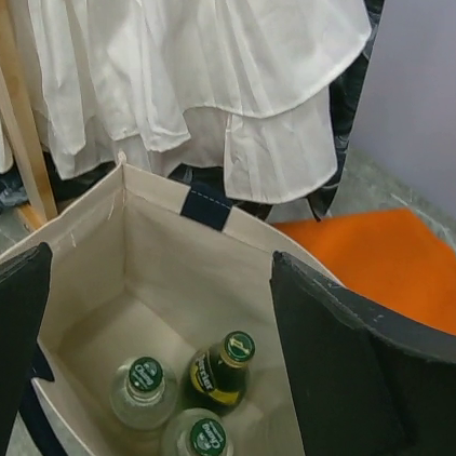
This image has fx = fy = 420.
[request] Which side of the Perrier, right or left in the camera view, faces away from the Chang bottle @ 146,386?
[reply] right
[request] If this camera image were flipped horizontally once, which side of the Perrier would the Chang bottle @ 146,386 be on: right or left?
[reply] right
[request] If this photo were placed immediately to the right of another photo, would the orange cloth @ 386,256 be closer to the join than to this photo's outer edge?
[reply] no
